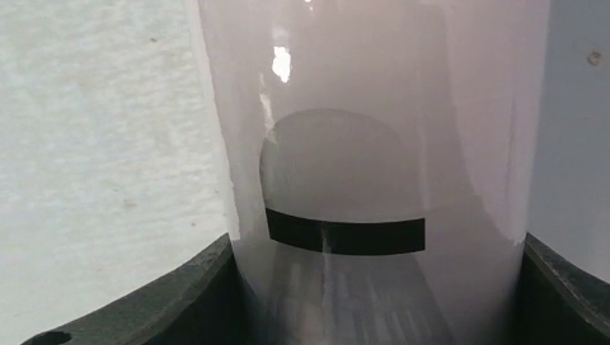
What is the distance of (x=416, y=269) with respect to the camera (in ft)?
0.293

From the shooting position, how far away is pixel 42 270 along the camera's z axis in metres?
0.221

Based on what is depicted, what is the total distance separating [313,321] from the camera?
98 millimetres

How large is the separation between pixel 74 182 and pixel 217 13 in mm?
141

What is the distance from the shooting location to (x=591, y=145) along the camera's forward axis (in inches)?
6.42

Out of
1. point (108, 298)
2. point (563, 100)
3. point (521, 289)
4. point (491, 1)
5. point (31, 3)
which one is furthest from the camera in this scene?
point (108, 298)

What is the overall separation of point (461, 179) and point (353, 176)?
18 mm

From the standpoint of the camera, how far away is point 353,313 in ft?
0.310

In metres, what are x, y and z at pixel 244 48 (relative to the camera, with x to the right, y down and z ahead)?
(-0.008, -0.018, 0.080)

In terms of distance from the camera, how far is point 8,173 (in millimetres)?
207

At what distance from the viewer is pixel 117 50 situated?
0.593ft

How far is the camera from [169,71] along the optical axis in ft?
0.592

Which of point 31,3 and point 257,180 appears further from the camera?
point 31,3

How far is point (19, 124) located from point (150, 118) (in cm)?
4.6

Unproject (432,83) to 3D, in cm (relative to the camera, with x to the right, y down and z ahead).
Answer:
(1.8, -1.3, 7.6)

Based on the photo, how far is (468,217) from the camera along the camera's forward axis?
0.088 meters

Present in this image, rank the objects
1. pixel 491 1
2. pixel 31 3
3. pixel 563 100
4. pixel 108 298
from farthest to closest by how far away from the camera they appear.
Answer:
pixel 108 298 → pixel 31 3 → pixel 563 100 → pixel 491 1

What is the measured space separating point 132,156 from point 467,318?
13.4 centimetres

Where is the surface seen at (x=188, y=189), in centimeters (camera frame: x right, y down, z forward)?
(-3.9, 0.6, 19.6)

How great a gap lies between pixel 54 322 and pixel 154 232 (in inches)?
2.51

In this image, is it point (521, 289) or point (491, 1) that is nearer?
point (491, 1)

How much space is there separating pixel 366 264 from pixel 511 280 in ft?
0.124

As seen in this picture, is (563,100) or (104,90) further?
(104,90)
